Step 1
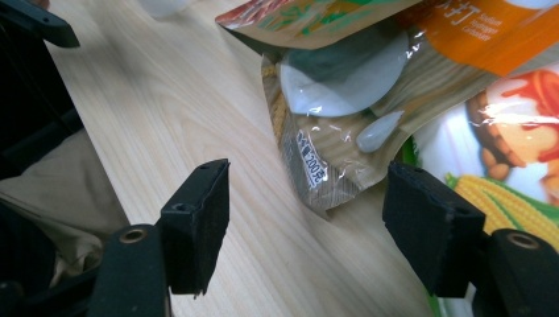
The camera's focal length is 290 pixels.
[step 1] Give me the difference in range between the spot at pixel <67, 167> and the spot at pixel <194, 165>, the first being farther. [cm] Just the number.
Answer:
15
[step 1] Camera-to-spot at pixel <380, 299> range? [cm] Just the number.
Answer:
13
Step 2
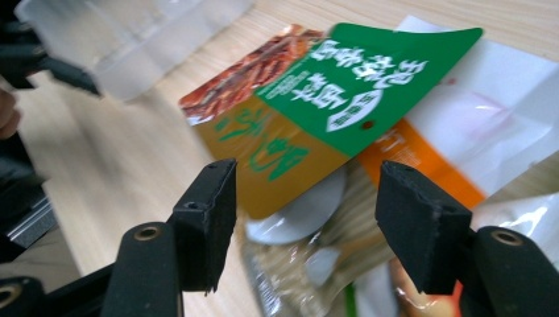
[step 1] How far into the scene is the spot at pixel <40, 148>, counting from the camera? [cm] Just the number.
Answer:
110
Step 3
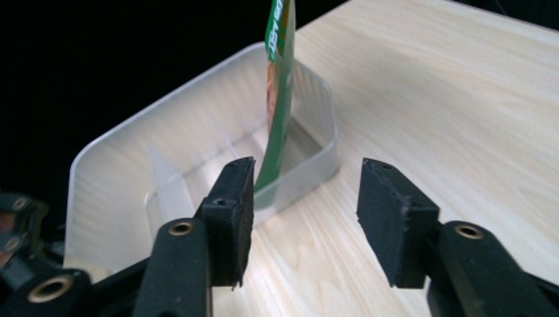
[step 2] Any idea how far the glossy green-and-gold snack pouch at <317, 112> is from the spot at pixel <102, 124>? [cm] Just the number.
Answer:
27
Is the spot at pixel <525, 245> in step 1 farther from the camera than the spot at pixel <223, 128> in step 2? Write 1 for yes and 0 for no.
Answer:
0
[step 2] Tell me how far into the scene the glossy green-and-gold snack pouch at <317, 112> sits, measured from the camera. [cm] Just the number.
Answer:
19
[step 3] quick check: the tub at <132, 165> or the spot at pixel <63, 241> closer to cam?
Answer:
tub at <132, 165>
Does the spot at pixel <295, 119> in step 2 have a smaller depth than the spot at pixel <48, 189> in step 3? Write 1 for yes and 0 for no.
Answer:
1
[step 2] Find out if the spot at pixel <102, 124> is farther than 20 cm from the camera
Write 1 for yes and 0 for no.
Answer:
1
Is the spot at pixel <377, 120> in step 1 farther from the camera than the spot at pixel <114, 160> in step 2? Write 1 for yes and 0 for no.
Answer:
0
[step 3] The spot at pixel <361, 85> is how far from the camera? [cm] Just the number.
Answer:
36
